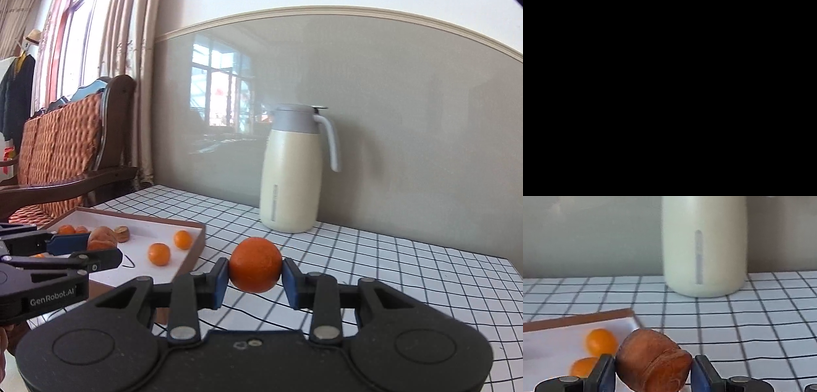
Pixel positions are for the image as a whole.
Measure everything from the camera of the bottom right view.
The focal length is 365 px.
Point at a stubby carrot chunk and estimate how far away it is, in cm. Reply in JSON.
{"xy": [654, 369], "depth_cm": 14.0}
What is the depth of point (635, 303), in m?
0.550
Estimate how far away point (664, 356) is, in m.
0.144
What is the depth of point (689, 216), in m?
0.517
